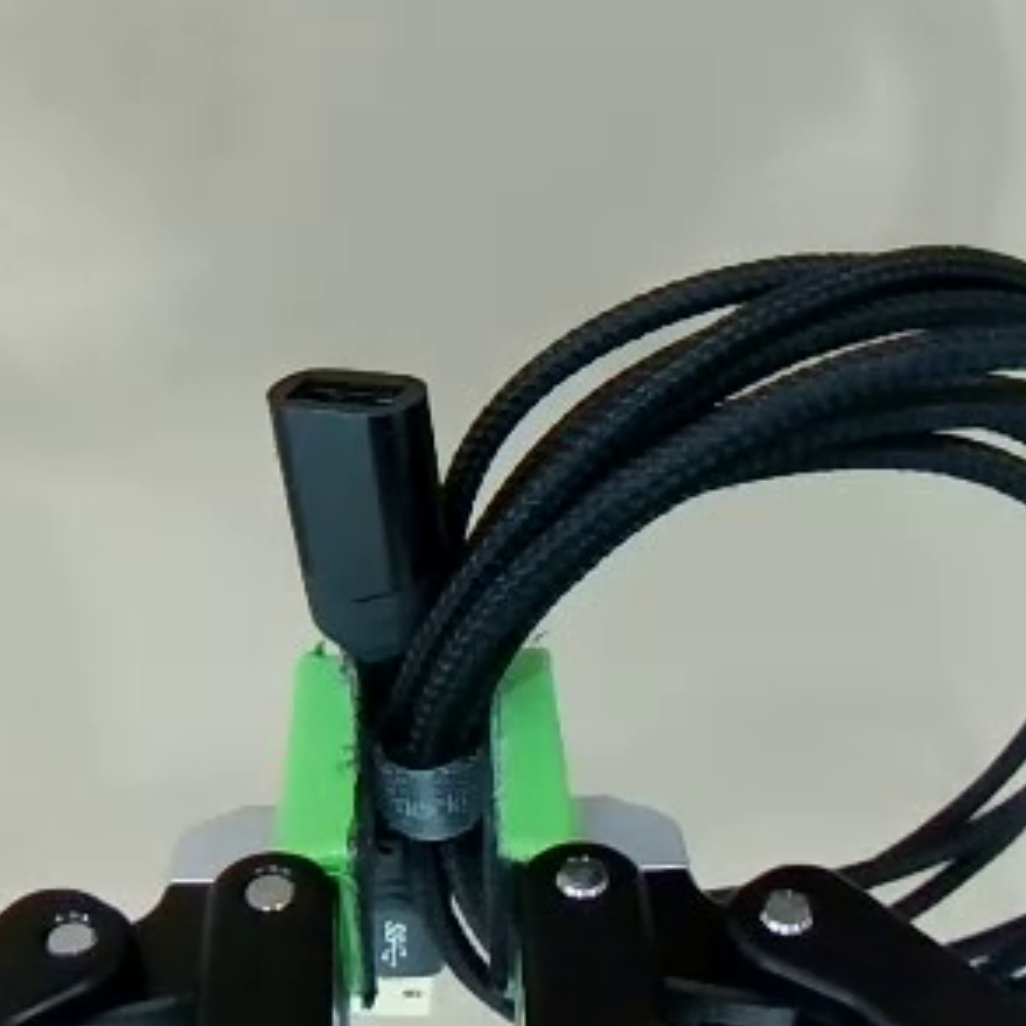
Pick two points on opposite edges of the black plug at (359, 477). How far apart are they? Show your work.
Physical size ~ 3.2 cm
Edge pixels: (344, 373), (386, 664)
Size in pixels = sqrt((386 - 344)**2 + (664 - 373)**2) = 294 px
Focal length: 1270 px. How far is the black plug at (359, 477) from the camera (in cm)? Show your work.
Distance = focal length * physical size / size in pixels = 1270 * 3.2 / 294 = 13.8 cm
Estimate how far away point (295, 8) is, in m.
0.293
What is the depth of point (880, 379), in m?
0.120
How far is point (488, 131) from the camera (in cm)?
29.8
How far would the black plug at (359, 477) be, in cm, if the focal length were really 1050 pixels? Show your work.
Distance = focal length * physical size / size in pixels = 1050 * 3.2 / 294 = 11.4 cm
